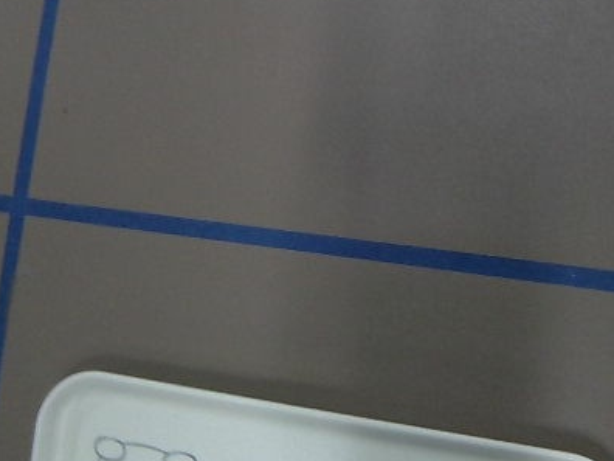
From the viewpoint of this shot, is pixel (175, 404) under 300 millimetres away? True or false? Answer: False
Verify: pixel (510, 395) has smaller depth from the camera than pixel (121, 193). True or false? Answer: True
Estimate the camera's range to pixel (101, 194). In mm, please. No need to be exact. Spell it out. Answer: Four hundred fourteen millimetres
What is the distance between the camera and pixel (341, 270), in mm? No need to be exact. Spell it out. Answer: Three hundred seventy-six millimetres
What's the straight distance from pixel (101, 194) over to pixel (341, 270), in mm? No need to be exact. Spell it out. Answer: One hundred forty-seven millimetres
